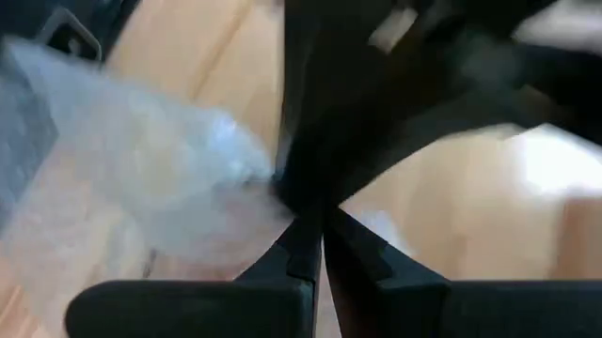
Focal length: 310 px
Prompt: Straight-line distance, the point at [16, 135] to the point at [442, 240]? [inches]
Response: 10.6

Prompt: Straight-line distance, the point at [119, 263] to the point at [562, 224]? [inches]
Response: 11.9

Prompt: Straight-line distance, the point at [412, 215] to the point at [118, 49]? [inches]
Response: 8.7

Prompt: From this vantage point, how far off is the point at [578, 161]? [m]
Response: 0.231

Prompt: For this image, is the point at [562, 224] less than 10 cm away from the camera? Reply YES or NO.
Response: NO

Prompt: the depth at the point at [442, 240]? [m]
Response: 0.205

